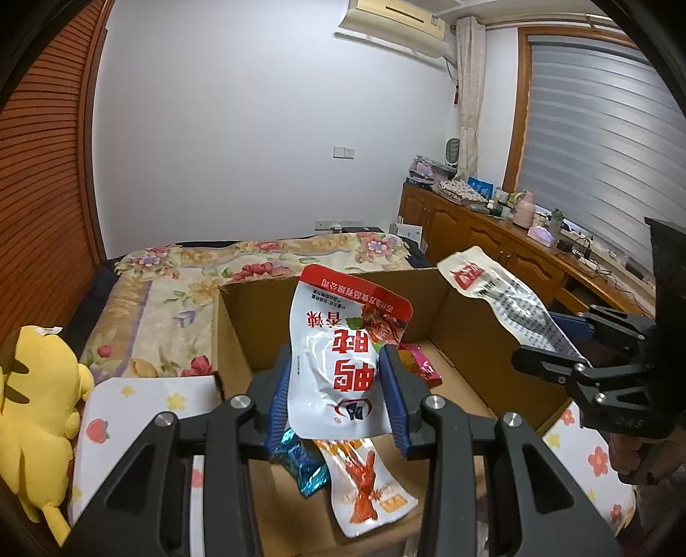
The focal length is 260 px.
Input: In this image, which is closer: the floral cover near [180, 283] or the surface at [560, 256]?
Output: the floral cover near [180, 283]
Input: Depth to the surface at [506, 251], please. I need it in centimetres.
Output: approx. 128.2 centimeters
Input: Where in the image can you see a pink packet?
Output: [422, 364]
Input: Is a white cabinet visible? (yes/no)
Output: no
Input: Where in the image do you see a white fruit-and-flower cloth, and how far from the camera (in centimetres)?
Output: [142, 407], 21.2 centimeters
